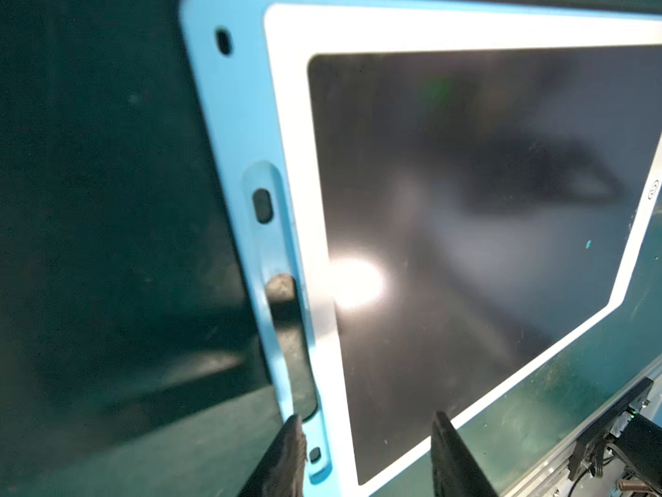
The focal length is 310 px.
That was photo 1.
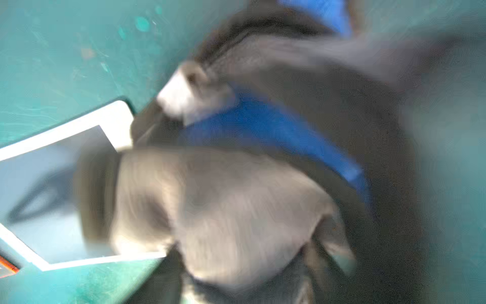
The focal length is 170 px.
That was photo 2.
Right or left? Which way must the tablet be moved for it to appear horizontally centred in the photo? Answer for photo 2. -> right
